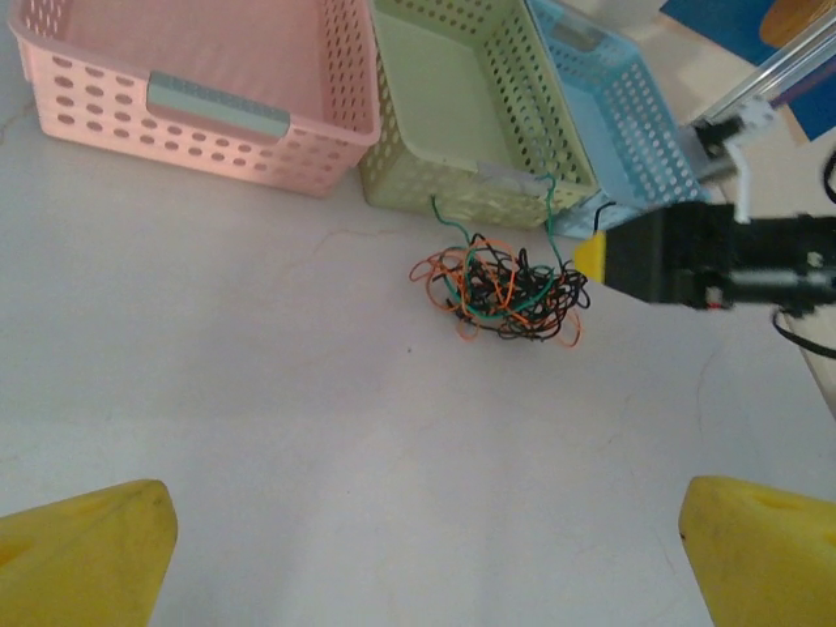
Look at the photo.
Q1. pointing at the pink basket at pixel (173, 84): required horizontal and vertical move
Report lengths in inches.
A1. left: 5.6in, then up: 2.5in

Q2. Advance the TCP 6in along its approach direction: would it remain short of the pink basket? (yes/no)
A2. yes

